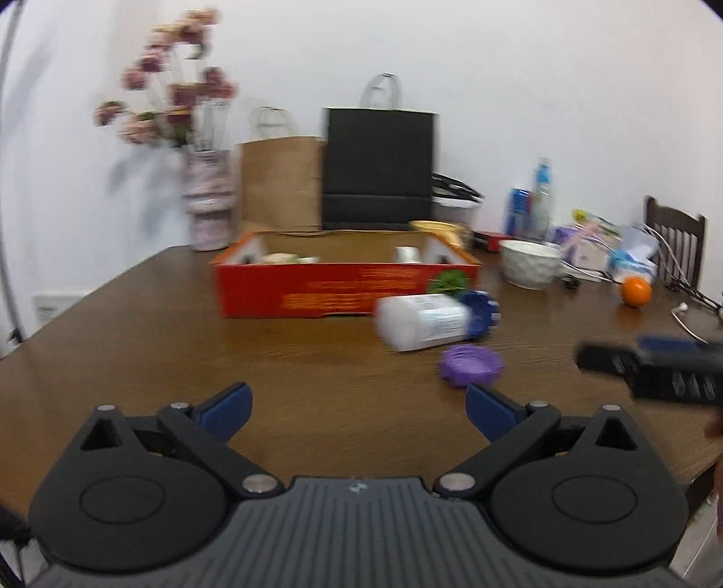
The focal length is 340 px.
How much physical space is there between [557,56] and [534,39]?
3.49 inches

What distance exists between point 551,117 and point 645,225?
18.97 inches

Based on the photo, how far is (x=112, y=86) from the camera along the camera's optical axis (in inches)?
25.39

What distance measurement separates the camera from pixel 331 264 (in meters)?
0.390

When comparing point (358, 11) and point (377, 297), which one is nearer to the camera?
point (377, 297)

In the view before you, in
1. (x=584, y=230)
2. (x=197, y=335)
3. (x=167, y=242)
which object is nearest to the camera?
(x=197, y=335)

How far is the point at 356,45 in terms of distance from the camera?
2.229 feet

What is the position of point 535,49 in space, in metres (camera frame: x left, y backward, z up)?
(-0.511, -0.674, 0.732)

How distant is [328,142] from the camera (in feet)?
2.250

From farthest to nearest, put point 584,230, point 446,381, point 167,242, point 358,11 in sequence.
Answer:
point 167,242 → point 358,11 → point 584,230 → point 446,381

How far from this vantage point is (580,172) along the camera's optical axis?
81.9cm

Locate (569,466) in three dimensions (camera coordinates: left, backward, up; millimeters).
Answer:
(-46, -57, -36)

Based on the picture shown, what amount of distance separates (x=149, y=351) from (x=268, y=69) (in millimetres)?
746

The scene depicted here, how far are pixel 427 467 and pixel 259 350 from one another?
21.1 centimetres

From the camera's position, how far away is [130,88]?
0.531 m

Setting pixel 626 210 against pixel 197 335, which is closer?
pixel 197 335

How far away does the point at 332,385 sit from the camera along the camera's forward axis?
11.45 inches

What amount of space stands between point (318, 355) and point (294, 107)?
0.685m

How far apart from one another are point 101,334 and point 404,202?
0.643 m

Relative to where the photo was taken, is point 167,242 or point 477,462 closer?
point 477,462

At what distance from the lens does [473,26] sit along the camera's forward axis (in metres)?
0.656

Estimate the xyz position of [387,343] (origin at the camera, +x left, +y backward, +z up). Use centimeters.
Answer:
(-3.0, -36.2, -4.5)

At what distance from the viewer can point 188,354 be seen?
0.322 metres
